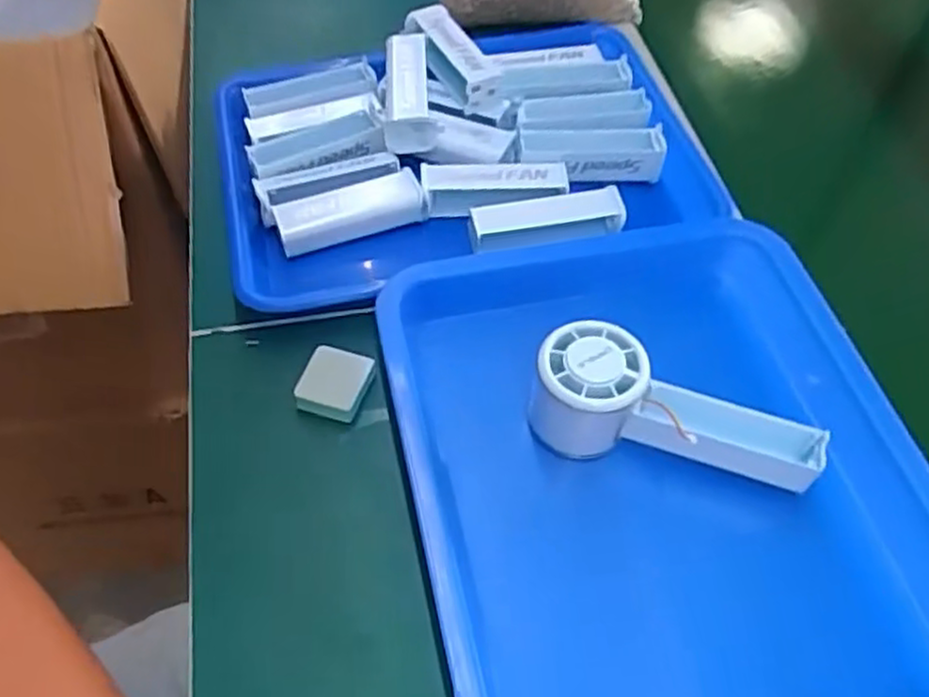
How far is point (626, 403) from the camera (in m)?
0.373
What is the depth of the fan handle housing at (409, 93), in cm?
53.6
